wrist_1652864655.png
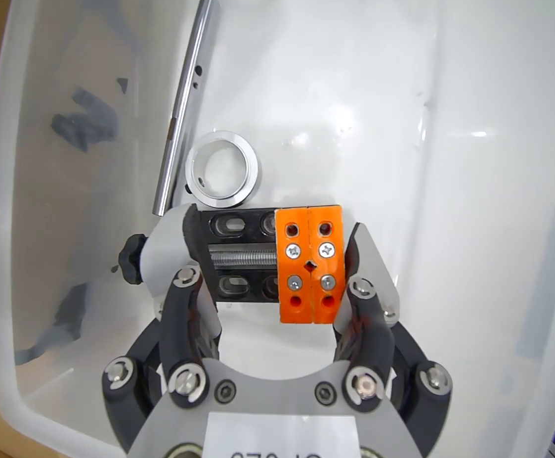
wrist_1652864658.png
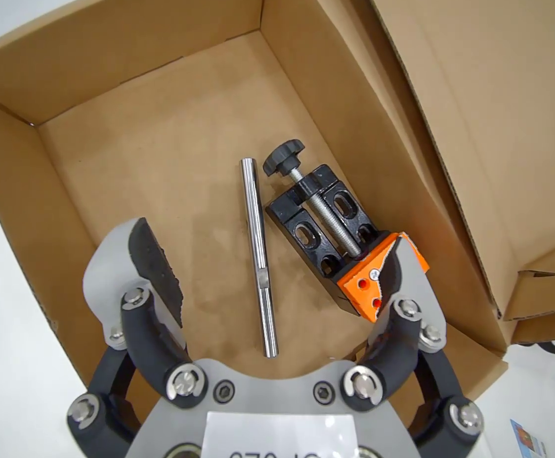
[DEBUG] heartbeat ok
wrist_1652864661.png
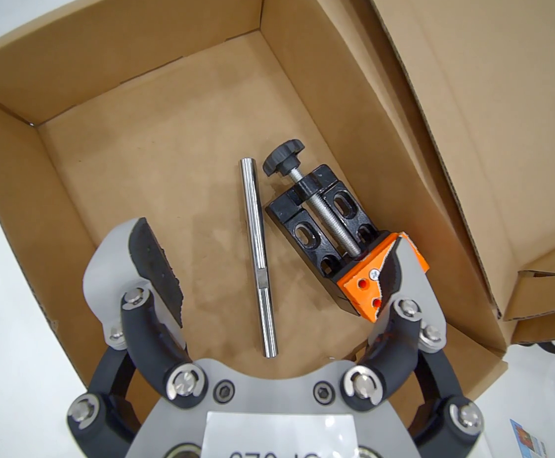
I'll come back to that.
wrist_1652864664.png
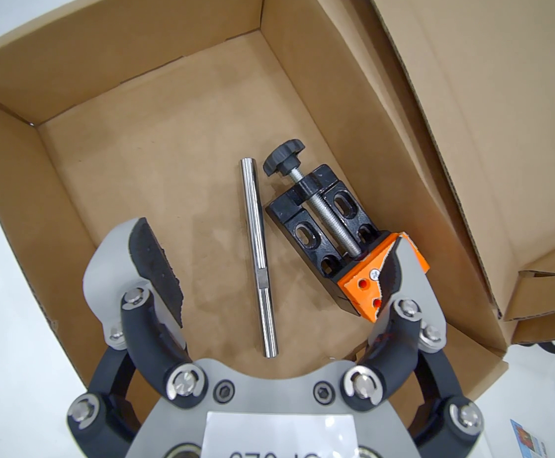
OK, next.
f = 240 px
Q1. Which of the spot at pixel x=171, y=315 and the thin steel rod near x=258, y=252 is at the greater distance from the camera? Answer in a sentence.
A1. Comparing the thin steel rod near x=258, y=252 and the spot at pixel x=171, y=315, the more distant object is the thin steel rod near x=258, y=252.

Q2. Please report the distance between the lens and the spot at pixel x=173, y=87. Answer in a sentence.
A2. Measured from the camera, the spot at pixel x=173, y=87 is 0.186 metres away.

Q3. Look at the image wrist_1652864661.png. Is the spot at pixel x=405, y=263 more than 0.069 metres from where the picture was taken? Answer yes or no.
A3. yes

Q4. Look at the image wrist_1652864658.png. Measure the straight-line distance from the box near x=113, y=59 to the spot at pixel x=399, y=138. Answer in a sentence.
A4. The vector from the box near x=113, y=59 to the spot at pixel x=399, y=138 has a length of 0.202 metres.

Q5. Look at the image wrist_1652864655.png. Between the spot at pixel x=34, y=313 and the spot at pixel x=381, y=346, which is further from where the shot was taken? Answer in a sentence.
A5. Comparing the spot at pixel x=381, y=346 with the spot at pixel x=34, y=313, the object at greater depth is the spot at pixel x=34, y=313.

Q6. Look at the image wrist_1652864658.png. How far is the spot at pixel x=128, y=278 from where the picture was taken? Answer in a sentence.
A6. The distance between the lens and the spot at pixel x=128, y=278 is 0.086 metres.

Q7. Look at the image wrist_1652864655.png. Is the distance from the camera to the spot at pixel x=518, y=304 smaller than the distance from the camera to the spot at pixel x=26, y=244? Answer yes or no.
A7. no

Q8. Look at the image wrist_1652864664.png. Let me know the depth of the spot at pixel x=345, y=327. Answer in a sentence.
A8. The distance from the camera to the spot at pixel x=345, y=327 is 0.200 metres.

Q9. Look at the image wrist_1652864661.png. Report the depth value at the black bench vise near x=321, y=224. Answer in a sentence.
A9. The range from the camera to the black bench vise near x=321, y=224 is 0.186 metres.

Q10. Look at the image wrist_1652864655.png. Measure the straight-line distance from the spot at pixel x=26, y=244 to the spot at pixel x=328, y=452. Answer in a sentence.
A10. The segment joining the spot at pixel x=26, y=244 and the spot at pixel x=328, y=452 has a length of 0.135 metres.

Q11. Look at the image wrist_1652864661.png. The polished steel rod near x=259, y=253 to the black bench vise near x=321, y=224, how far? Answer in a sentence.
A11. Measured in 3D, the distance from the polished steel rod near x=259, y=253 to the black bench vise near x=321, y=224 is 0.053 metres.

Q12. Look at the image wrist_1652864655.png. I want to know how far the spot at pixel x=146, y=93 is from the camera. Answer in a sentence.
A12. The spot at pixel x=146, y=93 has a depth from the camera of 0.153 metres.

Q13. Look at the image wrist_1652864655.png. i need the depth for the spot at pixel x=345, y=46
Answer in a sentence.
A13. Seen from the camera, the spot at pixel x=345, y=46 lies at a depth of 0.149 metres.

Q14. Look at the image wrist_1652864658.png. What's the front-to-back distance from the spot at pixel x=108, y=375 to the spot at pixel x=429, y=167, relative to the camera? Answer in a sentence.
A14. Seen from the camera, the spot at pixel x=429, y=167 lies further off than the spot at pixel x=108, y=375 by about 0.074 metres.

